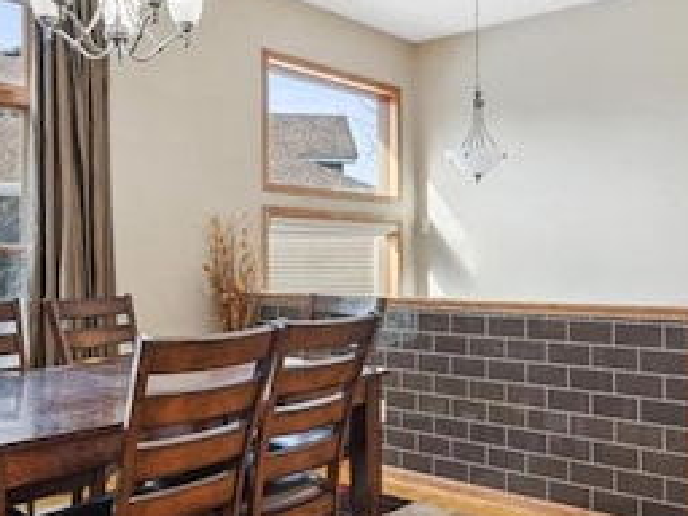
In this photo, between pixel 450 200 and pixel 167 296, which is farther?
pixel 450 200

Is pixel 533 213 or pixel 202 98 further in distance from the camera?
pixel 533 213

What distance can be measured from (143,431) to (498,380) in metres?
2.19

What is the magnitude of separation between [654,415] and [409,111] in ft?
12.7

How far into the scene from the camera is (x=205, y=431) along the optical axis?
6.38 feet

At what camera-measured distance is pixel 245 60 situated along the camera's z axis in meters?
5.02

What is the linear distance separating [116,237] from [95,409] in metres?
2.32

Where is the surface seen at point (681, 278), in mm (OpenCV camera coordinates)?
(2170, 130, 5155)

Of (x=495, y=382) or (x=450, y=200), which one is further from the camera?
(x=450, y=200)

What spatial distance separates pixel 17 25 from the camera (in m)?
3.96

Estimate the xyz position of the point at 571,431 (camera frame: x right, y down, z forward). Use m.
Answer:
(0.97, 0.74, 3.40)

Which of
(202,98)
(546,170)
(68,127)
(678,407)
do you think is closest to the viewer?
(678,407)

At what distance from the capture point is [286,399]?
2192 mm

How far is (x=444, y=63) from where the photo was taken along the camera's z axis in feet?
20.9

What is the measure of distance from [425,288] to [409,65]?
72.1 inches

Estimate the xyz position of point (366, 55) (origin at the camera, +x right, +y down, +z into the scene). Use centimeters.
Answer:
(17, -154, 607)

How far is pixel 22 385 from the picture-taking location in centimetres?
247

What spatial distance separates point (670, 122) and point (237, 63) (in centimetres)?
281

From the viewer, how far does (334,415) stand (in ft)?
7.47

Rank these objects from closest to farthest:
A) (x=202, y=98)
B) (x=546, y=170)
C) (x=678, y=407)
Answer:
(x=678, y=407), (x=202, y=98), (x=546, y=170)

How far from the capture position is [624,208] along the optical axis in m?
5.42

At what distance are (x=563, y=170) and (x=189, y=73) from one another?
2733 mm

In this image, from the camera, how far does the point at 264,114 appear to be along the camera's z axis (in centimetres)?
511
